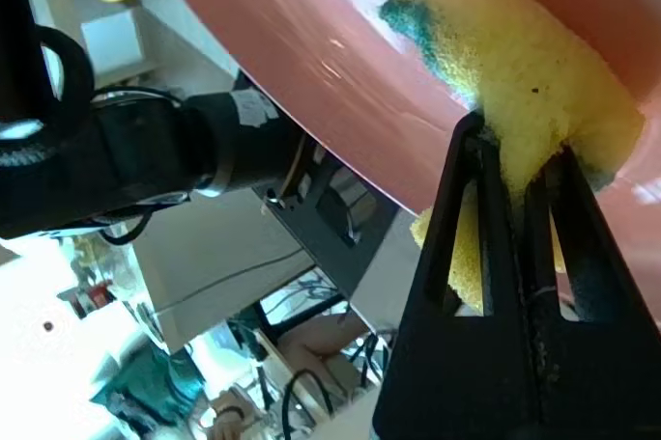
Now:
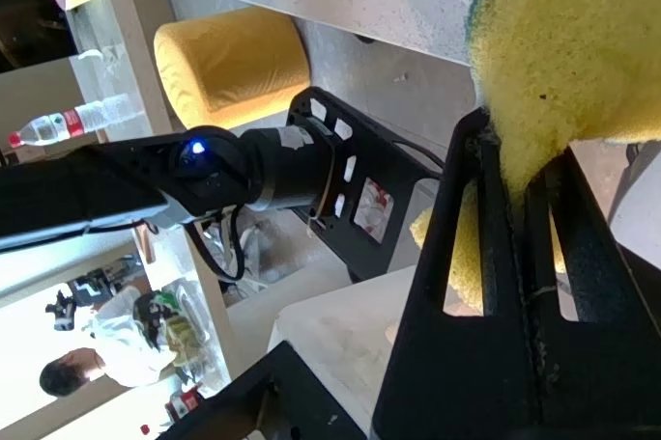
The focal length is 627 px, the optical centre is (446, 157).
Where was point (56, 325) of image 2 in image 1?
out of view
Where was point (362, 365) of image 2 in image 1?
out of view
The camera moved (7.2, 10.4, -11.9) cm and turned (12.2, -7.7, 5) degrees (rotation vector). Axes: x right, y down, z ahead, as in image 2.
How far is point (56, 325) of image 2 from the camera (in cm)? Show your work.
Same point in image 1: out of view, so can't triangulate
Depth by eye: about 454.3 cm
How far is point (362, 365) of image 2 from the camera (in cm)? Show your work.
Same point in image 1: out of view, so can't triangulate
Depth by eye: about 33.3 cm
